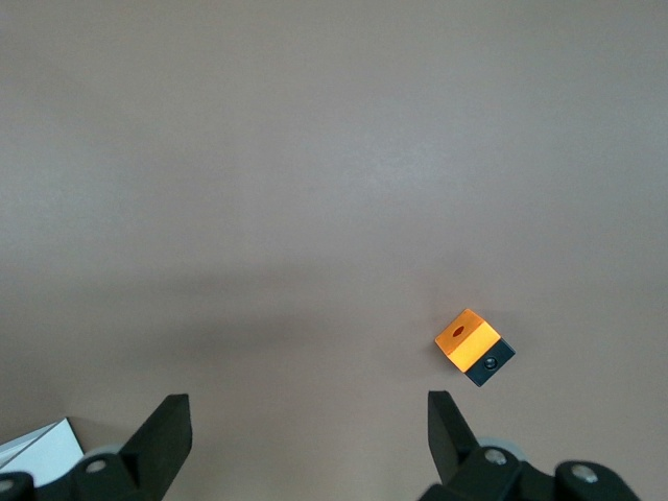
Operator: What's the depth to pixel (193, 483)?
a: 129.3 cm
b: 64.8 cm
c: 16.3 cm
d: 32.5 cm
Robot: b
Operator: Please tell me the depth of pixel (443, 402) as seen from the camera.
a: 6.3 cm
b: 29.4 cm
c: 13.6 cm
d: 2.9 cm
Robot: c
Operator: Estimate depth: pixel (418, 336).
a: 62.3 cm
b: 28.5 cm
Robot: a
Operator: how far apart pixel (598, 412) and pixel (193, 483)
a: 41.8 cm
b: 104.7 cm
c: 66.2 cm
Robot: c
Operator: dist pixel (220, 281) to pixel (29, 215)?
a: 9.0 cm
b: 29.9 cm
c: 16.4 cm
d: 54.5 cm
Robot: b
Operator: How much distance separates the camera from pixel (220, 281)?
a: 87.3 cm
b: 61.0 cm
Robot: b
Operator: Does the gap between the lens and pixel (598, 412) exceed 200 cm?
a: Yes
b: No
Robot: b
